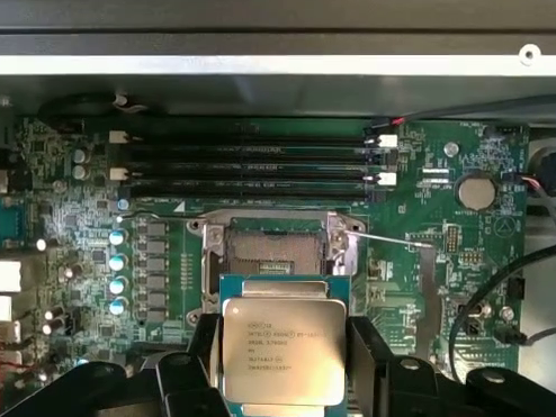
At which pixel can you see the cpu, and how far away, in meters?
(284,353), 0.143 meters

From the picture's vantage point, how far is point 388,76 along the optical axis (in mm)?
111

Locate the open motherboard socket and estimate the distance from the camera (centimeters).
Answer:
(277, 250), 25.8 centimeters

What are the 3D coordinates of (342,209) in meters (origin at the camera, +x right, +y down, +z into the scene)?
(0.038, 0.001, 0.263)

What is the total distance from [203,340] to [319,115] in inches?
6.47

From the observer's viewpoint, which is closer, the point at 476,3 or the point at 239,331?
the point at 476,3

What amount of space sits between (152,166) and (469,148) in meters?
0.185

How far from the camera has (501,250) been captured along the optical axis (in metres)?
0.267

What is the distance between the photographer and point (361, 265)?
26.6 centimetres

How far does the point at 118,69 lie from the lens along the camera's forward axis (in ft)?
0.348

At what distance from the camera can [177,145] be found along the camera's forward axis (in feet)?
0.845

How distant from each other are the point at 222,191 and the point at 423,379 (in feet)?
0.585

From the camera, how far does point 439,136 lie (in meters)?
0.262

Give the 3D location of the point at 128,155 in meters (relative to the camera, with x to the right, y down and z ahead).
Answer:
(-0.086, -0.031, 0.251)

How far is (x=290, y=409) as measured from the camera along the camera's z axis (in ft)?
0.464

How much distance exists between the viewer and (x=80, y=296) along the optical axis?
26.5cm

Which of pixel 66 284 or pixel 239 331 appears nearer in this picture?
pixel 239 331

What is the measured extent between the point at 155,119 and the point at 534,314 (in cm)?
25.9

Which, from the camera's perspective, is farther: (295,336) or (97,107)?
(97,107)
